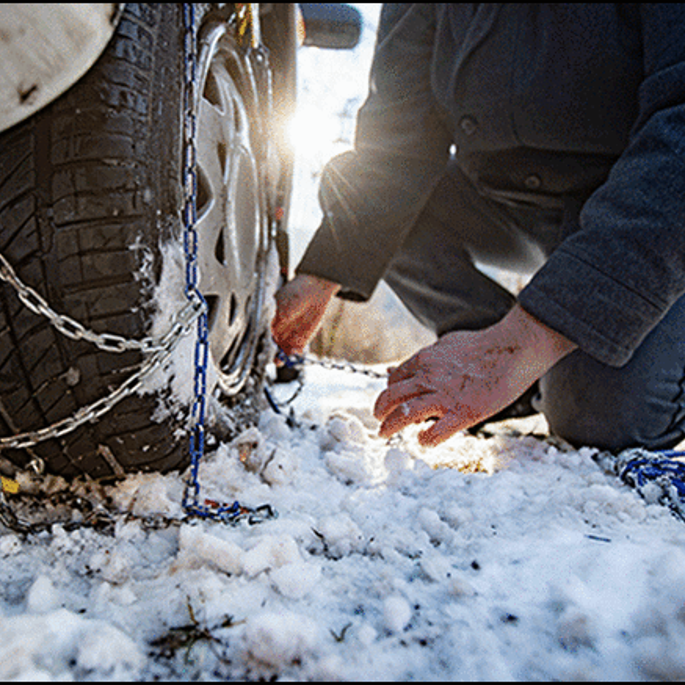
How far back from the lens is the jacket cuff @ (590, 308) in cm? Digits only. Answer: 62.4
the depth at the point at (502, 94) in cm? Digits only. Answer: 84.4
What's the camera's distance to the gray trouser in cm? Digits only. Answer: 82.6
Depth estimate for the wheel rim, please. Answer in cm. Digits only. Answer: 60.1
